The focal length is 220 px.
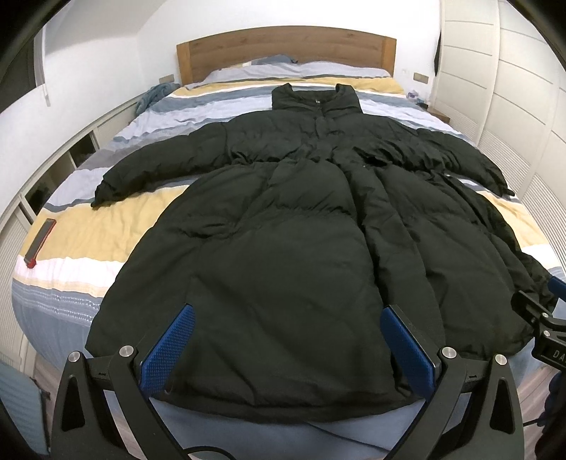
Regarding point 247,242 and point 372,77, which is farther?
point 372,77

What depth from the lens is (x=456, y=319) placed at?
13.5cm

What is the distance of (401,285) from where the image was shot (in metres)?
0.152

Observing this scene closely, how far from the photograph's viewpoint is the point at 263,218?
0.222 m

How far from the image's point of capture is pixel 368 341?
0.131 m

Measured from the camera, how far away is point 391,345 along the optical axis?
0.088m

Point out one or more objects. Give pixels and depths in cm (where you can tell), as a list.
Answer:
- long black puffer coat [290, 226]: 20.7 cm
- bed [88, 230]
- wooden headboard [283, 46]
- red-edged phone [40, 242]

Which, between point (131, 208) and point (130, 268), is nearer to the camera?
point (130, 268)

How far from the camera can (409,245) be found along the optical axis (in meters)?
0.180

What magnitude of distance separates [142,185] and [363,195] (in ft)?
1.373

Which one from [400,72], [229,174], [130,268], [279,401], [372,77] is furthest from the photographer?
[400,72]

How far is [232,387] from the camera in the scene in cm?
11.4

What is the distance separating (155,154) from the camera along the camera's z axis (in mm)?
389

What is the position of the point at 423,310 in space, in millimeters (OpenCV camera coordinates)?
(105, 53, 137)

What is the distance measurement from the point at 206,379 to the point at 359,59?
6.669 ft

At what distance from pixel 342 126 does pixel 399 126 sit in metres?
0.174

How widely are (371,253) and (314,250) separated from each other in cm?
5.4

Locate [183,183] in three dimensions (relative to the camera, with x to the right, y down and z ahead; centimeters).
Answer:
(-20.2, -11.4, 38.4)
